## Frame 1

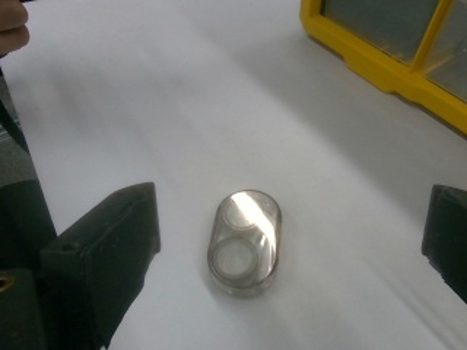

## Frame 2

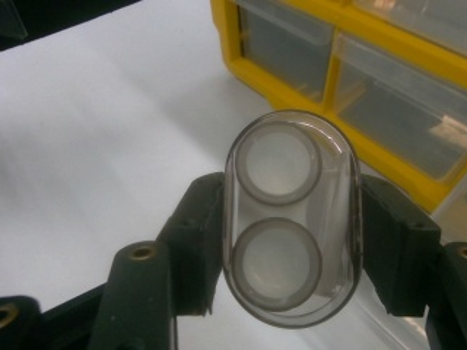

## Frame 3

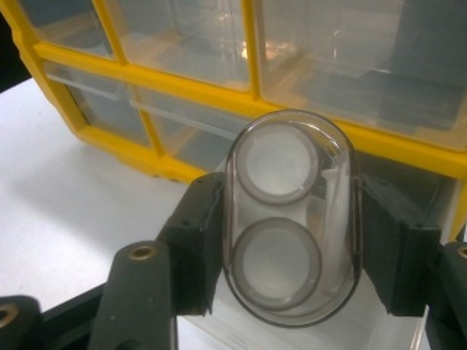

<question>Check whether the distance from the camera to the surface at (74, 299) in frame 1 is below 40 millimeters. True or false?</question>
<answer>false</answer>
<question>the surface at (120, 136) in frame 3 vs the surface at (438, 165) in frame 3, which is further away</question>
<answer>Farther: the surface at (120, 136) in frame 3</answer>
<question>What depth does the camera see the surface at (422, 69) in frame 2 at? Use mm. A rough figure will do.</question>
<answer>The depth is 183 millimeters.</answer>
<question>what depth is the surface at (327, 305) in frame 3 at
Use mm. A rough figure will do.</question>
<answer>74 millimeters.</answer>
